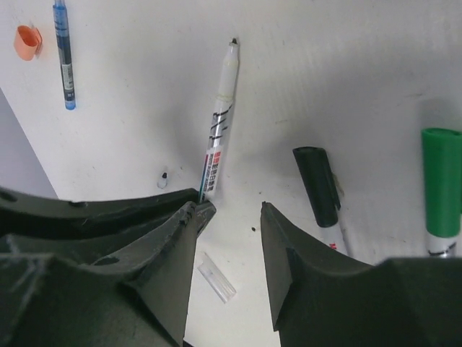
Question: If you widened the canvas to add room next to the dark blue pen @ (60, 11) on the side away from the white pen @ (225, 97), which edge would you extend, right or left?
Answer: left

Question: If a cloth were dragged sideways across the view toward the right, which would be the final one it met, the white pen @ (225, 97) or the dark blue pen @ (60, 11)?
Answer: the white pen

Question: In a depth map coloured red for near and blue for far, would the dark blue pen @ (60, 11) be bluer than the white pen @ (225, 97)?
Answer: yes

